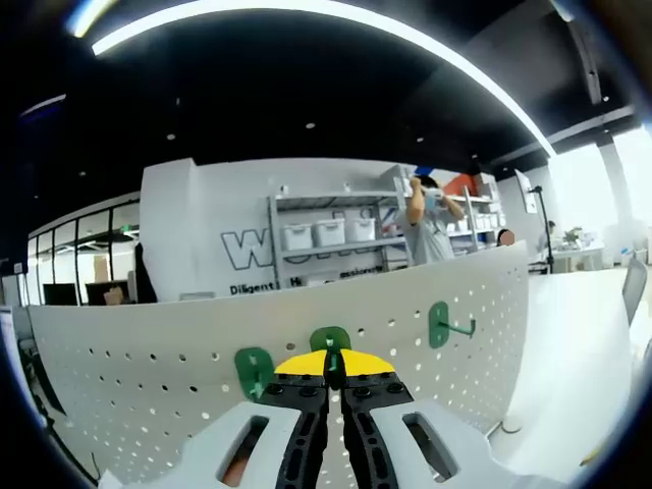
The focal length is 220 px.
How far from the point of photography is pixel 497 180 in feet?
12.693

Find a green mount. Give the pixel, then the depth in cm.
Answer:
[253,371], 12.1 cm

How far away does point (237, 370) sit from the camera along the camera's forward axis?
0.118 metres

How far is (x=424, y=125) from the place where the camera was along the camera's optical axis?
235.7 cm

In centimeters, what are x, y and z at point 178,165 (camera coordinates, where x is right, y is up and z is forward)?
(-189.4, 105.0, 209.0)

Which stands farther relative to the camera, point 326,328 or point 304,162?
point 304,162

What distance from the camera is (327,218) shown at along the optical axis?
2820mm

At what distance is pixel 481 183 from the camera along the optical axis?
3524 millimetres

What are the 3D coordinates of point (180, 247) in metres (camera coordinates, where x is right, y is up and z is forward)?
(-1.699, 0.024, 2.057)

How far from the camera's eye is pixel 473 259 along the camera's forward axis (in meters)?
0.189

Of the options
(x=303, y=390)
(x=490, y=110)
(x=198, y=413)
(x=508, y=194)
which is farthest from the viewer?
(x=508, y=194)

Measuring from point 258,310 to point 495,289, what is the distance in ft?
0.840

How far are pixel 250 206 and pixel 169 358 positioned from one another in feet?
8.677

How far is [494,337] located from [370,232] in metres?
2.176

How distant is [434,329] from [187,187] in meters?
2.775

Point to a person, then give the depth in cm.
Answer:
(428,224), 144.1 cm

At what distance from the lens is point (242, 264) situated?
2.455 m

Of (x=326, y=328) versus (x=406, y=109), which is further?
(x=406, y=109)

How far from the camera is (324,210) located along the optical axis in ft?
9.193
